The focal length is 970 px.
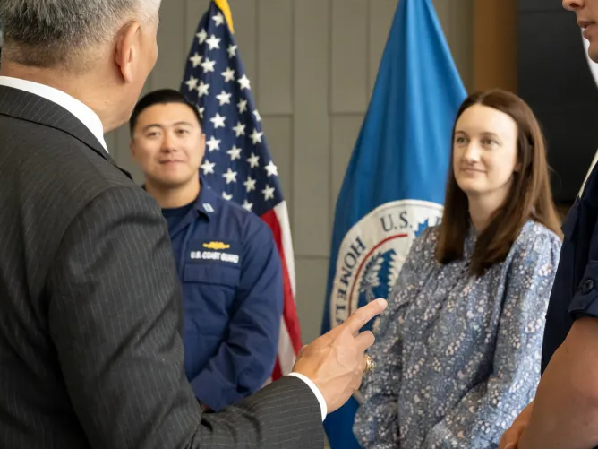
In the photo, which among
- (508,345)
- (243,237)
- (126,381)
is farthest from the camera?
(243,237)

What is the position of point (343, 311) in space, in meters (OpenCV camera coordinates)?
(0.13, 0.25, 2.79)

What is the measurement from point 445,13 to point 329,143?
29.7 inches

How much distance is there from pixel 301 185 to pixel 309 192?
49 mm

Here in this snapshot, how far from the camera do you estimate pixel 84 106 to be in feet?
3.56

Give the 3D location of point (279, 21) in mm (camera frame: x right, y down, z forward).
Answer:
(-84, -905, 4346)

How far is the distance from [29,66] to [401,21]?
1990mm

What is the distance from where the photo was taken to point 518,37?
374 centimetres

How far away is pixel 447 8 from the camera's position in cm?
402

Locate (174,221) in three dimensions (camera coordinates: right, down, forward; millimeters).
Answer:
(-305, -7, 2433)

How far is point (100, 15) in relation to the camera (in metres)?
1.06

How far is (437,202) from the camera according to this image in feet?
8.91

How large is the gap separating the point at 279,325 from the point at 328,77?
1968 millimetres

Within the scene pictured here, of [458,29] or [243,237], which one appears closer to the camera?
[243,237]

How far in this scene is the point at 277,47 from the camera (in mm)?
4348

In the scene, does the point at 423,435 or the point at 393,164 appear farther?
the point at 393,164

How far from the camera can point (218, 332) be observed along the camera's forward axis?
2376 mm

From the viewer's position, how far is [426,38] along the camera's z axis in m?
2.90

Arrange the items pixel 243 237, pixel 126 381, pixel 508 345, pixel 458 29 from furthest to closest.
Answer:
pixel 458 29 > pixel 243 237 > pixel 508 345 > pixel 126 381

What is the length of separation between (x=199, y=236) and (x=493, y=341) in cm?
89

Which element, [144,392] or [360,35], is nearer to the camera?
[144,392]

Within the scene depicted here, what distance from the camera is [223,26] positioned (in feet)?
9.95

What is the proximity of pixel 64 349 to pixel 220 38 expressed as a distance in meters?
2.18
